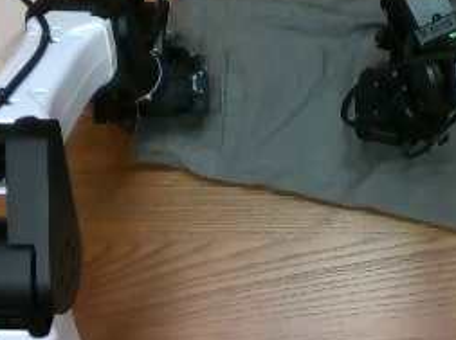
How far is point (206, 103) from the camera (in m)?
0.859
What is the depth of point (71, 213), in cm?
52.5
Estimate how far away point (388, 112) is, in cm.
83.3
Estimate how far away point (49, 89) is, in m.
0.550
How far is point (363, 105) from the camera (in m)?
0.830
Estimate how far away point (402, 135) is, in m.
0.841
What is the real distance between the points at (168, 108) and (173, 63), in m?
0.048
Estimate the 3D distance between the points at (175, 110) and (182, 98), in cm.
1.6
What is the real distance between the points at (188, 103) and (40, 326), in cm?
36.2
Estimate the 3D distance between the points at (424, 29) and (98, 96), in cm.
34.9
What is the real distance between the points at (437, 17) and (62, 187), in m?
0.383
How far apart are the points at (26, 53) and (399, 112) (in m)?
0.369
